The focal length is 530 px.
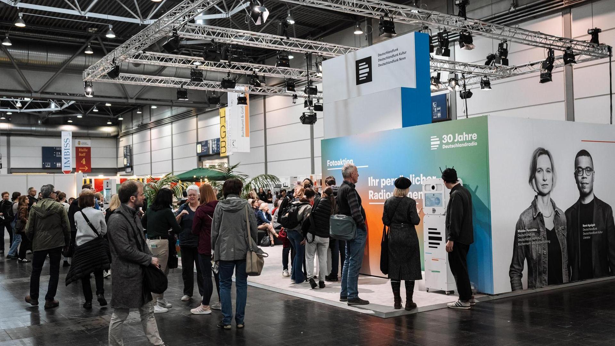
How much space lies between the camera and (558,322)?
494 centimetres

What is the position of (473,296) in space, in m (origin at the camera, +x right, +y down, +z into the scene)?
(1.83, 1.36, 5.82)

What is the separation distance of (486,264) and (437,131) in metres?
1.75

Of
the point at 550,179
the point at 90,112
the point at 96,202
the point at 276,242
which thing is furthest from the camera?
the point at 90,112

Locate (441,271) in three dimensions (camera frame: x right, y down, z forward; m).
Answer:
(1.60, 1.18, 6.28)

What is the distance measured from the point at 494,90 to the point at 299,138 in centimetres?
775

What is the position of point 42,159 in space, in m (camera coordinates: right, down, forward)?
(-15.81, -0.79, 31.42)

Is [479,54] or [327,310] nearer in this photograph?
[327,310]

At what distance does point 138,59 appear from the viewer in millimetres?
14312

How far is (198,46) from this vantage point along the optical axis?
19.1 metres

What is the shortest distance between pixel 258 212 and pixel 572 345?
24.8 ft

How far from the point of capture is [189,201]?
609cm

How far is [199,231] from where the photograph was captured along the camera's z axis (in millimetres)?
5438

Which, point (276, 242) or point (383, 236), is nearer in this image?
point (383, 236)

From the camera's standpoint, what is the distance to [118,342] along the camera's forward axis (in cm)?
384

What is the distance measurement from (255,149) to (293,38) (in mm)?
9520

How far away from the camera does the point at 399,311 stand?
543 cm

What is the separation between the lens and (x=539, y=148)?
6605 mm

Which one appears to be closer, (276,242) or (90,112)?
(276,242)

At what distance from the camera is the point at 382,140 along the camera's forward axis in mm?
7527

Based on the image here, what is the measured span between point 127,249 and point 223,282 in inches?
54.7

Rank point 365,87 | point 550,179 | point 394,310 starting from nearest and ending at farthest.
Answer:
point 394,310 → point 550,179 → point 365,87

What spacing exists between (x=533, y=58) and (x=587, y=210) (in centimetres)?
683
